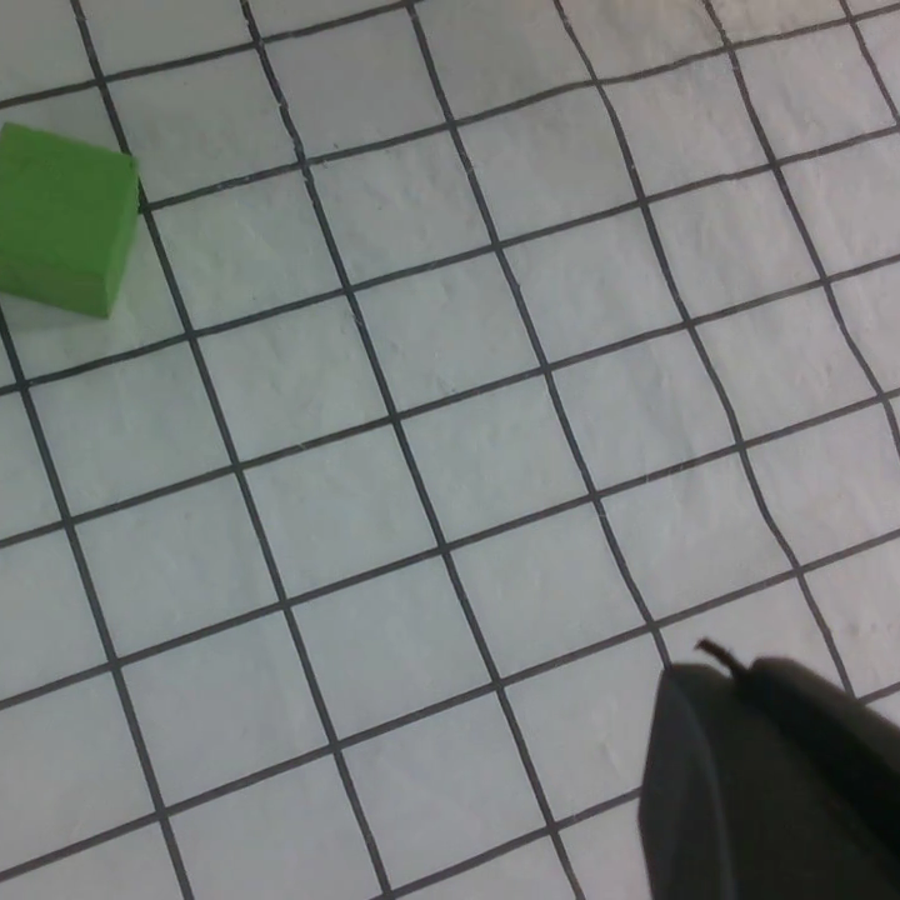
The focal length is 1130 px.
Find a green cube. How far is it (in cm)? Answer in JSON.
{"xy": [53, 218], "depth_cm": 28.5}
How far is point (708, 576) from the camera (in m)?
0.33
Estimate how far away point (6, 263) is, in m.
0.29
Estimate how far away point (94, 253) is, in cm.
28.5
